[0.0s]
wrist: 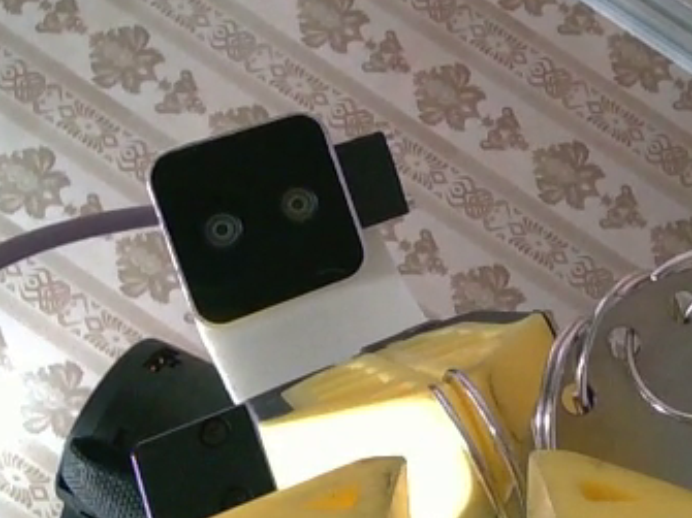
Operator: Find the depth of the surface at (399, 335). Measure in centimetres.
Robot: About 17.9 centimetres.
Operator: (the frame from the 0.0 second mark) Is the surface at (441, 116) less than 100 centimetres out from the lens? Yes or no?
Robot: Yes.
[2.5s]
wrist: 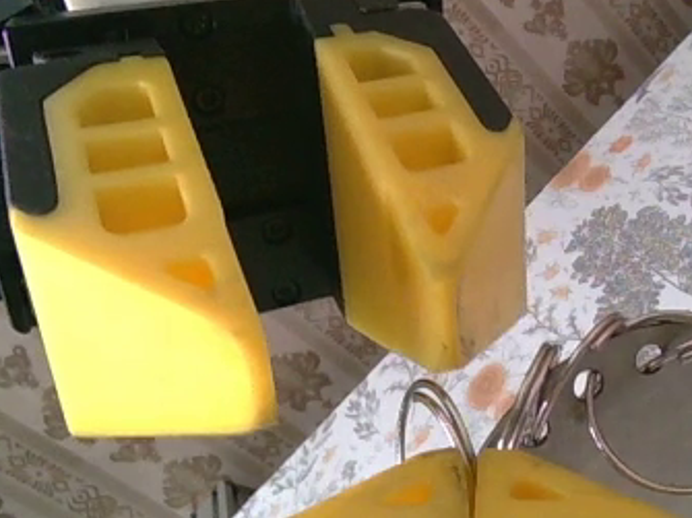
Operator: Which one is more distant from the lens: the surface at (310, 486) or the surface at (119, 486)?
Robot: The surface at (119, 486).
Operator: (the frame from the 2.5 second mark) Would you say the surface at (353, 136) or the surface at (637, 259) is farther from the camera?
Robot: The surface at (637, 259).
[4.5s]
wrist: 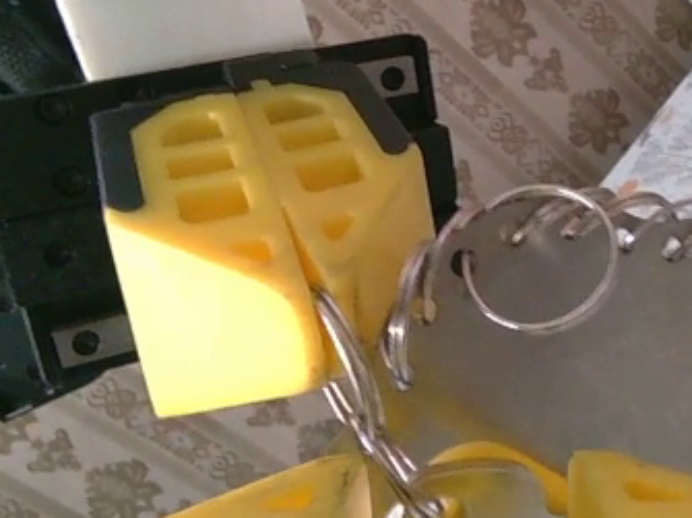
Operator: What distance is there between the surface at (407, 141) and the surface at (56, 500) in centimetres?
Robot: About 76.1 centimetres.
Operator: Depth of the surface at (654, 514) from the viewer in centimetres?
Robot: About 7.3 centimetres.
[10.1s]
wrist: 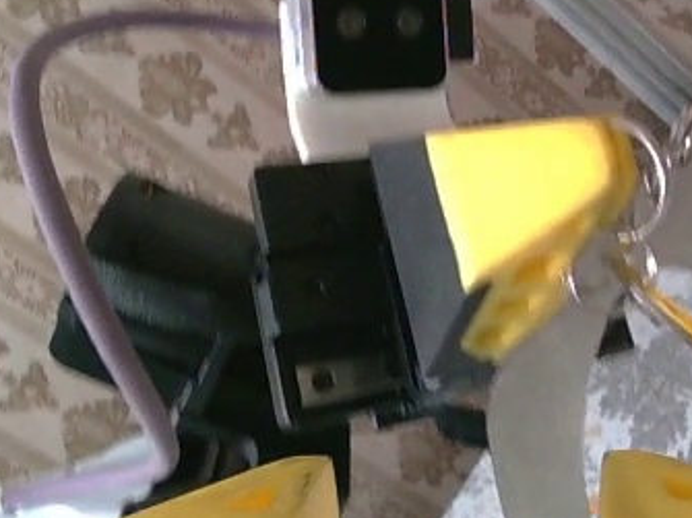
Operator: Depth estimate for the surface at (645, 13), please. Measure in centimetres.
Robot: About 77.1 centimetres.
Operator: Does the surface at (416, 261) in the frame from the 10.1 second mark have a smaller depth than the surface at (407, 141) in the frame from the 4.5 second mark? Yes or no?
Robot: No.
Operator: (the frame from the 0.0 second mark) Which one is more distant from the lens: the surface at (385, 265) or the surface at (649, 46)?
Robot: The surface at (649, 46).
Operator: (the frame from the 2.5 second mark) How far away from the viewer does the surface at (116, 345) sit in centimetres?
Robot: About 10.7 centimetres.
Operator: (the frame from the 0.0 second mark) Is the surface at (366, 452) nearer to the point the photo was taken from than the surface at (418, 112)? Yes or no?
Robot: Yes.
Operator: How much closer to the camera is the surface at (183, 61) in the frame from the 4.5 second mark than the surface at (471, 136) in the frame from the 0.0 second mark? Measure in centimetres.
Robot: 58.1 centimetres.
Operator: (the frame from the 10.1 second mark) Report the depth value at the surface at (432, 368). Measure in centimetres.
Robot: About 18.4 centimetres.
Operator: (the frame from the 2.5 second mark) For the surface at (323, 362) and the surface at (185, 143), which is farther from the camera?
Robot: The surface at (323, 362).
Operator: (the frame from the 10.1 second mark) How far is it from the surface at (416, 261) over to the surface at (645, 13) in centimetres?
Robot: About 70.0 centimetres.
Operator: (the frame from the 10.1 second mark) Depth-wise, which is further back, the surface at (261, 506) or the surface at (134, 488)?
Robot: The surface at (134, 488).
